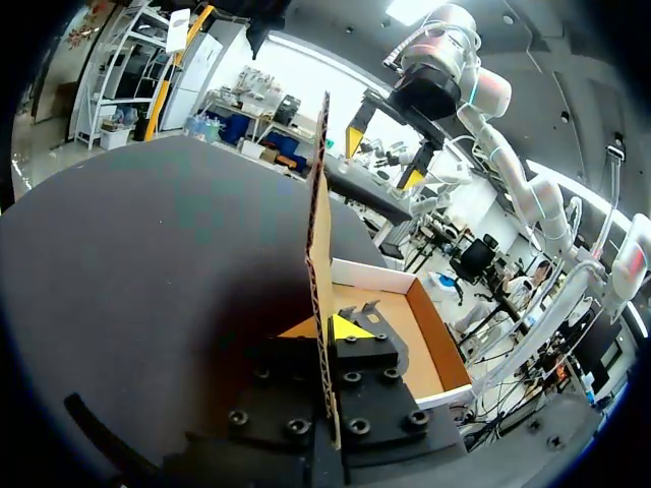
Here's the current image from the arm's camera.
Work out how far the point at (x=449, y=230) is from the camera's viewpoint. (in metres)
1.980 m
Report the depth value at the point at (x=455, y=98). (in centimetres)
17.6 cm
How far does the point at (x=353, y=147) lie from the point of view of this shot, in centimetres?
24.4 cm
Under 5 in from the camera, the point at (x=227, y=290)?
no
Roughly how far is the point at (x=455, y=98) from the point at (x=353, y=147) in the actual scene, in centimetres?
14.5 cm
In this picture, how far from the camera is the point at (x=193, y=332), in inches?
5.5 in
